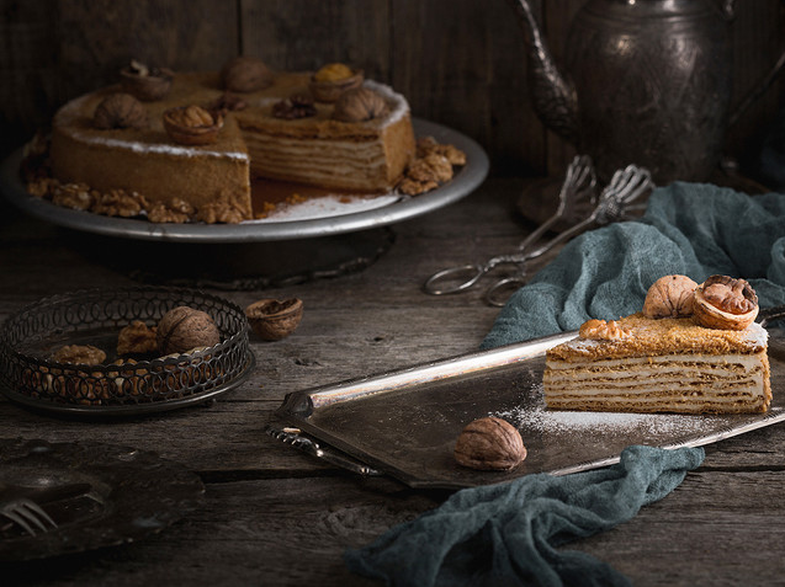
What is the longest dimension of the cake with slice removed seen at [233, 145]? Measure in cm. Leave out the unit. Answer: 28.5
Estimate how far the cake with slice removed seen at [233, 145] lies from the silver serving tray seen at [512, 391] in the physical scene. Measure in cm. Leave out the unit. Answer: 30.5
